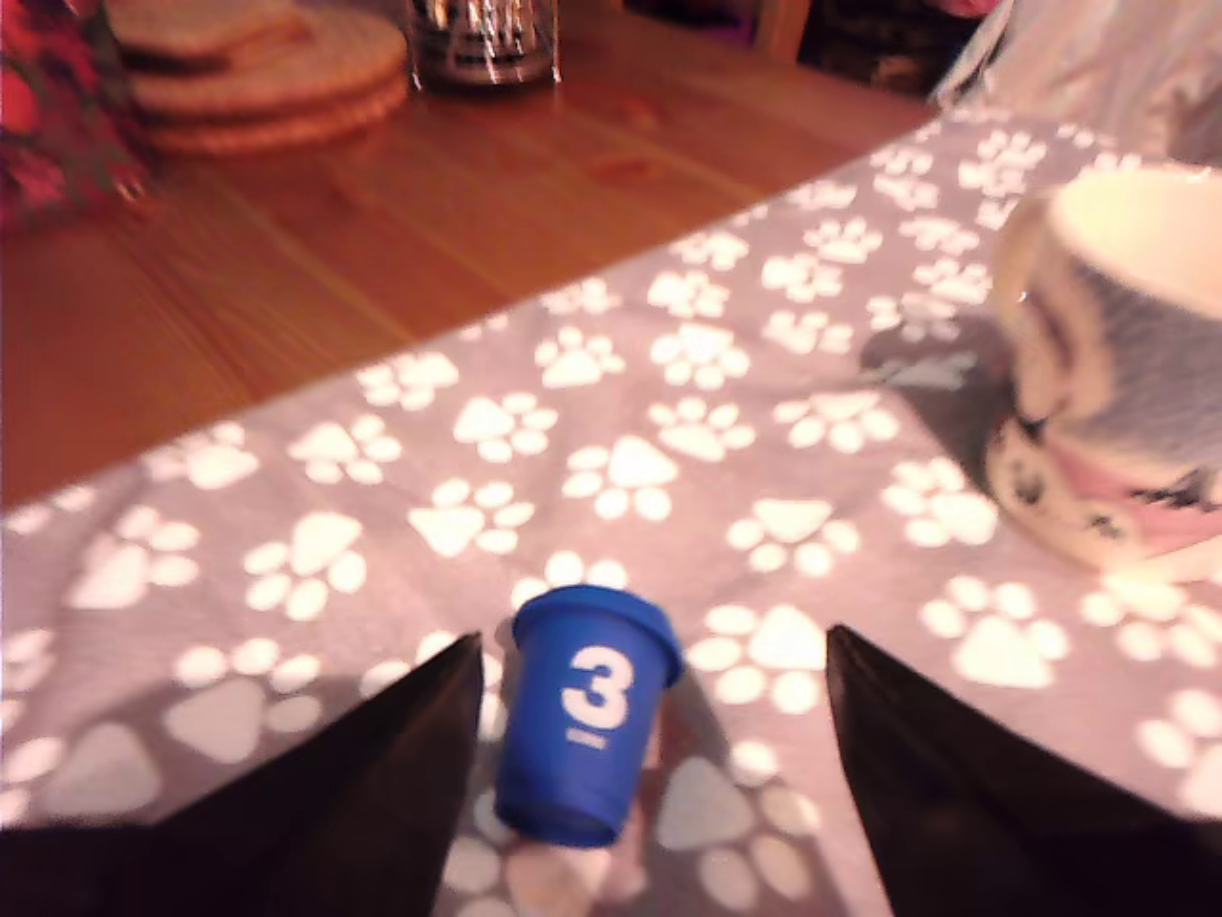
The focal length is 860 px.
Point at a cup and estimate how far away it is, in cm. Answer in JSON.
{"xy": [1121, 373], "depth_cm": 19.2}
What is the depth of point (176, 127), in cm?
42.3
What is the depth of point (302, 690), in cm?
19.0
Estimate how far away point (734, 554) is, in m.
0.224
